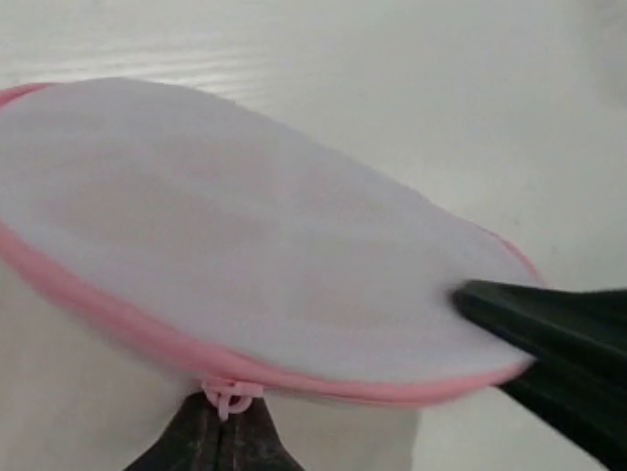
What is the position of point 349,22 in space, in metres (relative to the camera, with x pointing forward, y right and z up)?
(0.360, 0.017, 0.103)

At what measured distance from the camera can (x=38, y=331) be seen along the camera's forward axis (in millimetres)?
279

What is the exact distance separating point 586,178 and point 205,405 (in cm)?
40.6

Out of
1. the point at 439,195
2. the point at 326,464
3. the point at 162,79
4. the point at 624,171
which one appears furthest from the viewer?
the point at 624,171

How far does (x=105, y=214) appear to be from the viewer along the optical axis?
14.5 centimetres

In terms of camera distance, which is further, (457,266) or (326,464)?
(326,464)

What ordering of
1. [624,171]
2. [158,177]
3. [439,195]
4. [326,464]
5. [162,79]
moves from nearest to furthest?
[158,177] → [162,79] → [326,464] → [439,195] → [624,171]

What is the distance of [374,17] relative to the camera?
1.211 feet

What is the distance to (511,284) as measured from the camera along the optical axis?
16.2cm

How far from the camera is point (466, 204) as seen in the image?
0.41 meters

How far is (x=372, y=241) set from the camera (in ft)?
0.52

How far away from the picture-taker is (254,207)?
0.16m

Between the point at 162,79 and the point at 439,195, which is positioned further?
the point at 439,195

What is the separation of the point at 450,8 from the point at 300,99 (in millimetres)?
108

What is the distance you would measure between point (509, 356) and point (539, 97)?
1.086ft

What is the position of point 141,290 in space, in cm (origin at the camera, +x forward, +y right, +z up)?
(12.9, -3.2, -1.0)

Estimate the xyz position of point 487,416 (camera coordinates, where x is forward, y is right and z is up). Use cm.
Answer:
(44.0, 10.9, -11.4)

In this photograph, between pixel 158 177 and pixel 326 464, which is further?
pixel 326 464

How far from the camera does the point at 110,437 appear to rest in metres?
0.30

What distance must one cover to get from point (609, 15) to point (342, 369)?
426mm

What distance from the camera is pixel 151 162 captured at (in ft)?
0.54

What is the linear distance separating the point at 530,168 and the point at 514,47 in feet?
0.23

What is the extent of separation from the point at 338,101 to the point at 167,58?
0.09 m
